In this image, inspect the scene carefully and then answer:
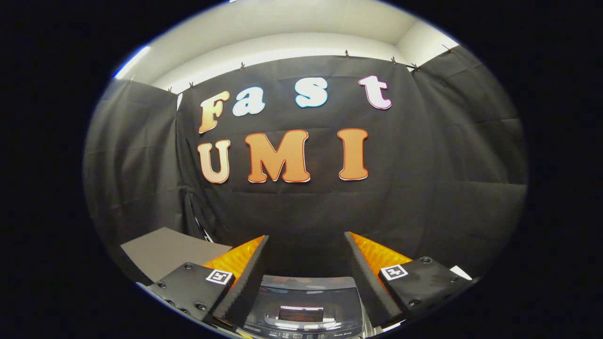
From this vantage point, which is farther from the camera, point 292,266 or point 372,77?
point 292,266

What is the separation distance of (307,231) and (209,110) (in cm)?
117.0

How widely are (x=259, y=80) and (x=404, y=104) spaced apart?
98.5 centimetres

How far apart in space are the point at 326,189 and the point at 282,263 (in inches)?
28.88

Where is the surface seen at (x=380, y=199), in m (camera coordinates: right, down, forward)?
(0.427, 0.179, 0.784)

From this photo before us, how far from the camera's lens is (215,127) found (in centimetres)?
86.2

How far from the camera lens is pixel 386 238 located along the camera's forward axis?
793 mm

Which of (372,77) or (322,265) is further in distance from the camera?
(322,265)

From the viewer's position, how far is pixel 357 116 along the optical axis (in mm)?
774

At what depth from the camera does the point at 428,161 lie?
73.5 centimetres

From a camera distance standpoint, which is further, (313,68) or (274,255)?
(274,255)

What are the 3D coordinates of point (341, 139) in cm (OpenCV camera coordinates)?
(19.2, -20.8, 79.0)

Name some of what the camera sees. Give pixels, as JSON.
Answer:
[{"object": "control strip", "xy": [301, 334]}, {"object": "washing machine", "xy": [306, 306]}]

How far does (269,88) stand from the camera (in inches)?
31.86

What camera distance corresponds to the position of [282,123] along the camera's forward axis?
32.12 inches

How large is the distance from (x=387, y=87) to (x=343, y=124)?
1.585 ft

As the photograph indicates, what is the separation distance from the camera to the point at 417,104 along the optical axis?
0.717m

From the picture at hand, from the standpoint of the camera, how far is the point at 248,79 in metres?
0.817
